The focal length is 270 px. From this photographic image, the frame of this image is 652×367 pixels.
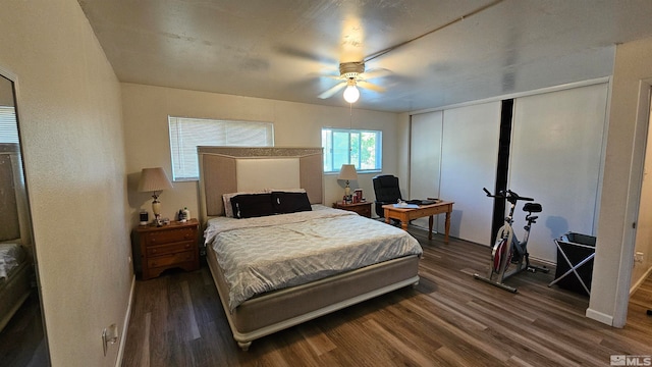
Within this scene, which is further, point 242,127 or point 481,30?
point 242,127

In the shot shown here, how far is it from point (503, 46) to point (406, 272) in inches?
90.7

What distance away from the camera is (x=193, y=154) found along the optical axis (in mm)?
3812

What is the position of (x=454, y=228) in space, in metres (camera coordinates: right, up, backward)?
(2.36, -0.83, -4.94)

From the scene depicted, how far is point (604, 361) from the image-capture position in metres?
1.98

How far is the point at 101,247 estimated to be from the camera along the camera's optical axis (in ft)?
5.43

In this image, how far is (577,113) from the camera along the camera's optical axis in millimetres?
3426

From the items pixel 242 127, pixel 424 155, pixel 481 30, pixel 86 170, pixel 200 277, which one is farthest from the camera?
pixel 424 155

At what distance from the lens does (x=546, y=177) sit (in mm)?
3742

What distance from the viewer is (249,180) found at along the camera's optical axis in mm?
4027

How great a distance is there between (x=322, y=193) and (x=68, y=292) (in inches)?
149

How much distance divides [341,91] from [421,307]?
2822 mm

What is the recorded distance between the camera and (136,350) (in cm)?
210

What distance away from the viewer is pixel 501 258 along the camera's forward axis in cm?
310

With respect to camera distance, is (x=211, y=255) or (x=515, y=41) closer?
(x=515, y=41)

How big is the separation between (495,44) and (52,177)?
2.90 m

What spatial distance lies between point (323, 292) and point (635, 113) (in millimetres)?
2943

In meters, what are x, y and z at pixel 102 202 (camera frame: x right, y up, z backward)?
(-1.49, -0.13, -1.80)

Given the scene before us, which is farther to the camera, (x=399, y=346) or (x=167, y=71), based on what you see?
(x=167, y=71)

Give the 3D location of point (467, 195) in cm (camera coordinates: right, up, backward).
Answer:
(246, -20, -470)

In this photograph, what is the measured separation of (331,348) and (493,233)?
352 cm

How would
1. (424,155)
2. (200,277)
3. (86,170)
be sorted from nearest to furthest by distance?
(86,170) < (200,277) < (424,155)

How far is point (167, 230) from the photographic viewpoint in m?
3.29
